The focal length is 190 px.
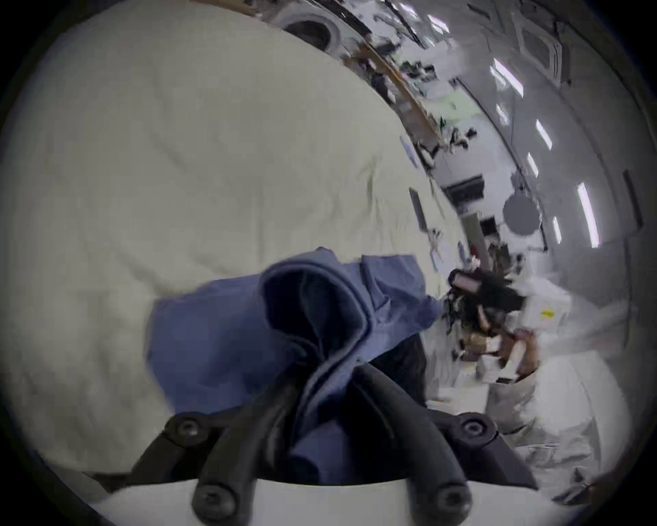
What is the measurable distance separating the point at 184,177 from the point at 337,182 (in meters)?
0.28

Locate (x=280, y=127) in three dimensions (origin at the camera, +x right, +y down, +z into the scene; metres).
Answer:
(-0.083, -0.233, 0.275)

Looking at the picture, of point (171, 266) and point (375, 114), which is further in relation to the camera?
point (375, 114)

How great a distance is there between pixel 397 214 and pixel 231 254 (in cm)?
49.5

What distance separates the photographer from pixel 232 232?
0.19 m

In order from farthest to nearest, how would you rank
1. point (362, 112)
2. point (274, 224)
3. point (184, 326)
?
point (362, 112) > point (274, 224) > point (184, 326)

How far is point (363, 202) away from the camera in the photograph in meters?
0.42

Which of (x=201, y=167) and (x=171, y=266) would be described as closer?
(x=171, y=266)

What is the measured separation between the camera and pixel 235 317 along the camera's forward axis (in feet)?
0.55

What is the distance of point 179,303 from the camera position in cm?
13.4

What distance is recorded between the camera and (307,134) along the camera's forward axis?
0.33 meters

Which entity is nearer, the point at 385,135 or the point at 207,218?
the point at 207,218

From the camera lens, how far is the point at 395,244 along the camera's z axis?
48.9 cm

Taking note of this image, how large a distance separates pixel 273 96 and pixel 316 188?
22.4 centimetres

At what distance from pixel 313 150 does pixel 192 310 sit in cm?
32.9

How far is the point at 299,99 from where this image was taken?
1.117 feet

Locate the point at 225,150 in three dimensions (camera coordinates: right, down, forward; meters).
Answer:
(-0.129, -0.142, 0.195)

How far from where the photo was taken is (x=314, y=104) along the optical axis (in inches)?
14.95

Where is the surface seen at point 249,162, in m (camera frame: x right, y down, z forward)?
(-0.104, -0.133, 0.221)

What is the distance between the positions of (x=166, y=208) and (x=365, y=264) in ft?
0.99

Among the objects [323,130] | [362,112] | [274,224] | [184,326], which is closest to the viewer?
[184,326]

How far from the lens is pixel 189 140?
0.519 ft

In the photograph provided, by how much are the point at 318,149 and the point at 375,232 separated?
0.709 ft
